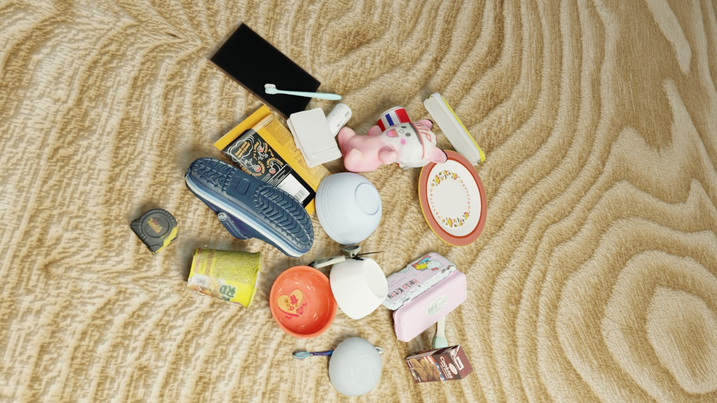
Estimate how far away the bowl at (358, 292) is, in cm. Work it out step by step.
Edges: (356, 259), (356, 319)
Real size ≈ 11.3 cm
Size in the image = 319 - 259 = 60 px
Focal length ≈ 510 px
Depth = focal length × real size / size in the image = 510 × 11.3 / 60 = 96.0 cm
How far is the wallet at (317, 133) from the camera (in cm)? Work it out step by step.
Edges: (303, 110), (324, 163)
Real size ≈ 11.5 cm
Size in the image = √((324 - 303)² + (163 - 110)²) = 57 px
Depth = focal length × real size / size in the image = 510 × 11.5 / 57 = 102.9 cm
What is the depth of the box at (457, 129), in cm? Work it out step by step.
Edges: (429, 96), (479, 163)
Real size ≈ 20.9 cm
Size in the image = √((479 - 429)² + (163 - 96)²) = 84 px
Depth = focal length × real size / size in the image = 510 × 20.9 / 84 = 126.9 cm
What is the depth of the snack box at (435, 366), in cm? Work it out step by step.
Edges: (409, 370), (468, 360)
Real size ≈ 11.3 cm
Size in the image = √((468 - 409)² + (370 - 360)²) = 60 px
Depth = focal length × real size / size in the image = 510 × 11.3 / 60 = 96.0 cm
